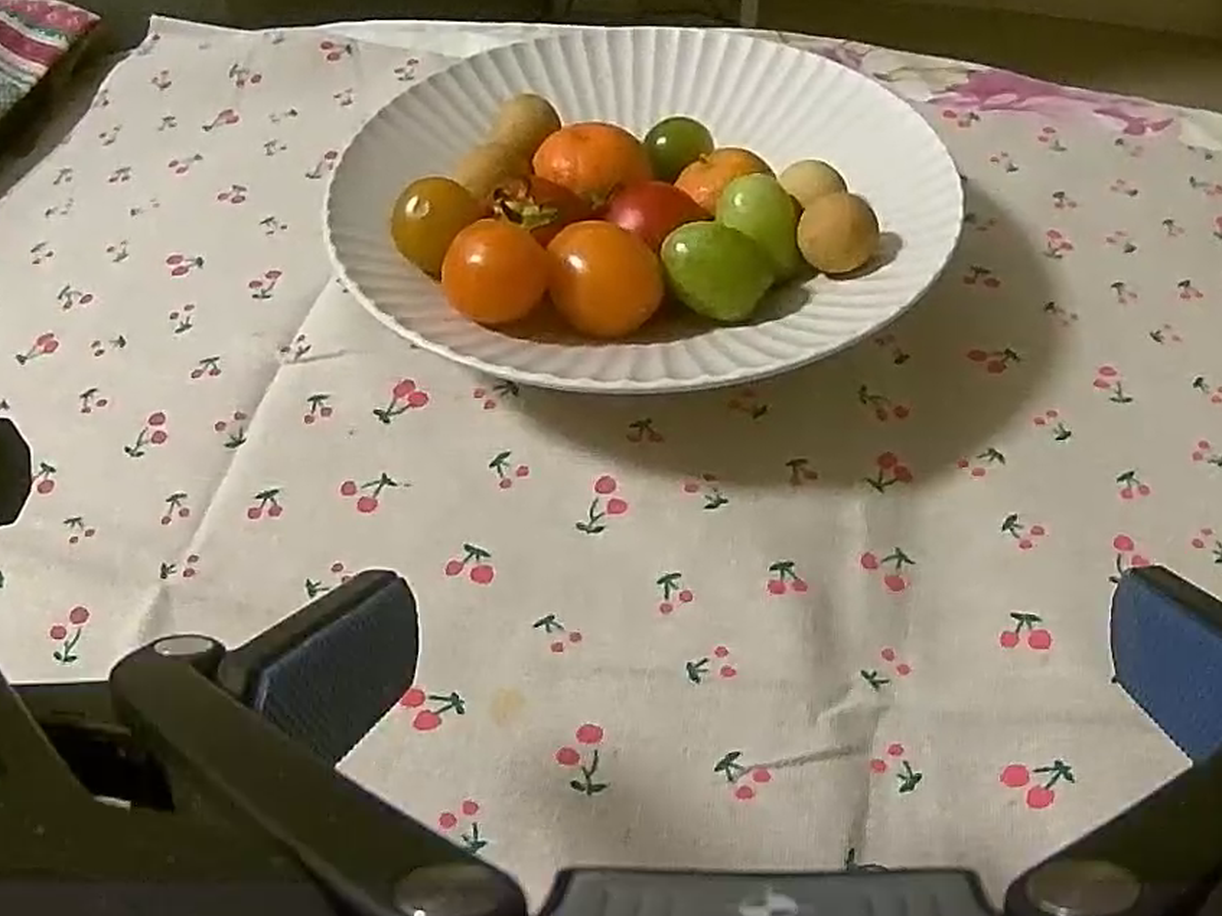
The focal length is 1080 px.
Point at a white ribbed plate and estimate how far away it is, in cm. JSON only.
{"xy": [775, 100], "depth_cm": 40.7}
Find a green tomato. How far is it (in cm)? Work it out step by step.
Location: (719, 269)
Edges: (665, 241), (760, 298)
Size in the image = √((760 - 665)² + (298 - 241)²) = 111 px
Physical size ≈ 3.2 cm
Depth = focal length · physical size / size in the image = 1080 · 3.2 / 111 = 31.1 cm
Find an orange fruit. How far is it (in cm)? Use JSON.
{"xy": [592, 157], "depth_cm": 35.1}
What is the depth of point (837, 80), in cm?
40.3
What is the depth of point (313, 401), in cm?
31.5
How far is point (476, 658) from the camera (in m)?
0.254
